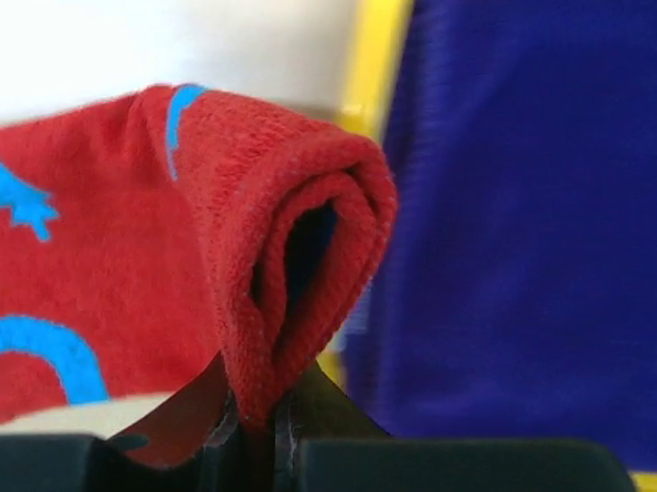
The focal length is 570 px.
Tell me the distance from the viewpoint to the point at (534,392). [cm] 19.4 cm from the camera.
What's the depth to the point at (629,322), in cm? Somewhere near 18.8 cm.
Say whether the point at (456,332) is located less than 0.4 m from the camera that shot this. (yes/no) yes
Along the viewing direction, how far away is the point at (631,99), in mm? Roughly 173 mm from the viewpoint.
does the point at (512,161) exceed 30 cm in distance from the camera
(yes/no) no
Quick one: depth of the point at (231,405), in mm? Looks like 90 mm.
